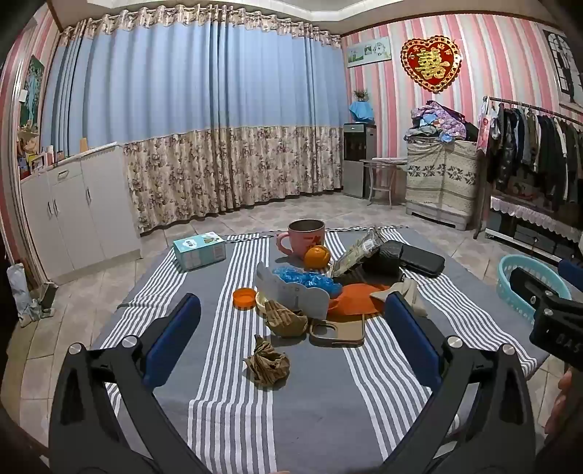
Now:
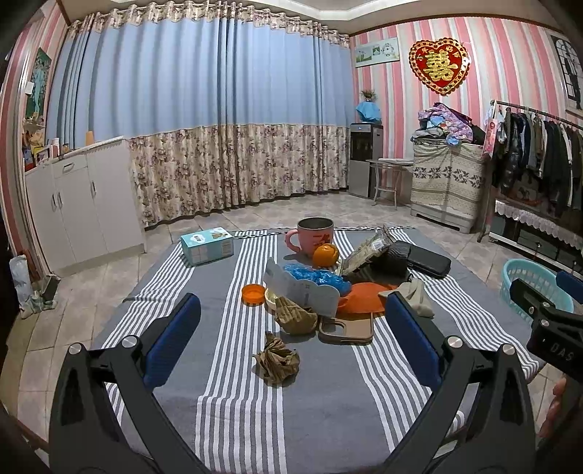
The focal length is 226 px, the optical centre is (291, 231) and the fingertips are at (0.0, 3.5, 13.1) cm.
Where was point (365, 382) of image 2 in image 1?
[356, 385]
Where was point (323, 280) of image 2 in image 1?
[312, 283]
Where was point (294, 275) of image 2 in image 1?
[283, 278]
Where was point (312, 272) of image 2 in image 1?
[301, 275]
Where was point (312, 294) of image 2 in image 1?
[301, 296]
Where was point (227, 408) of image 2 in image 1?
[218, 412]
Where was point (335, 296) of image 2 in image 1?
[325, 298]
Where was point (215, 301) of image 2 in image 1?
[208, 304]
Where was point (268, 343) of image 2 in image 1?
[257, 346]
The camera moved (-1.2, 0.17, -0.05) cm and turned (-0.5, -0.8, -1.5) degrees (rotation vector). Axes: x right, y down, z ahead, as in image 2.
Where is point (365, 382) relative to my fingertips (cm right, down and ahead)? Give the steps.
Same point in image 1: (356, 385)
Lens distortion: too large to triangulate
Depth by eye ≈ 20.1 cm
Right of the camera ≈ 8.3 cm
Down from the camera ≈ 16.8 cm
Offset = (right, down, depth) - fingertips = (8.3, 16.8, 20.1) - (0.0, 3.5, 13.1) = (8.3, 13.3, 7.0) cm
Is that point where the fingertips would close? no
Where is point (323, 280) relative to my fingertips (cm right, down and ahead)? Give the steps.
Same point in image 1: (312, 283)
Lens distortion: small
With the camera's turn undone = (312, 283) rotated by (0.5, 0.8, 1.5) degrees = (314, 282)
Shift in x = 314 - 323 = -9 px, too small to triangulate
Depth by eye ≈ 30.5 cm
Right of the camera ≈ 4.5 cm
Down from the camera ≈ 6.7 cm
Offset = (right, down, depth) - fingertips = (4.5, 6.7, 30.5) - (0.0, 3.5, 13.1) = (4.5, 3.2, 17.4) cm
Is that point where the fingertips would close? no
